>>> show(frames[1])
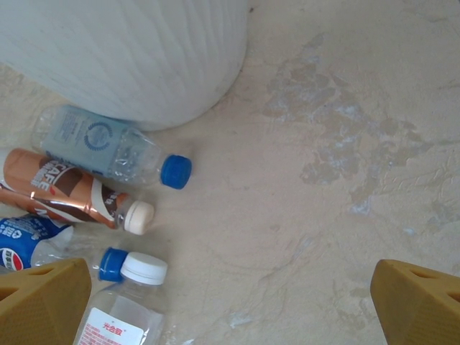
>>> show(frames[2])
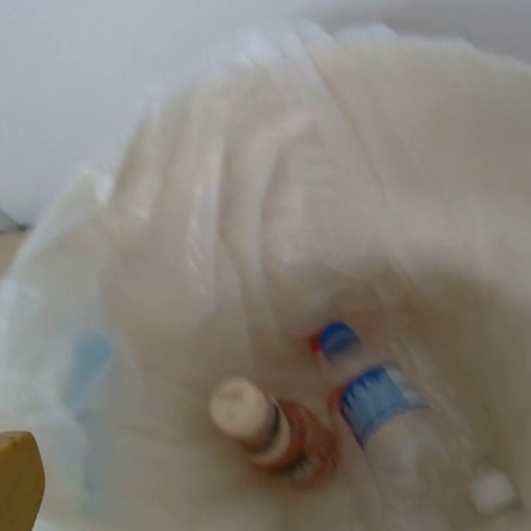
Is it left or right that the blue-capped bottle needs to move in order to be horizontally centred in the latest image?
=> Left
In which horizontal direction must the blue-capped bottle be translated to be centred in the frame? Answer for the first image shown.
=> Right
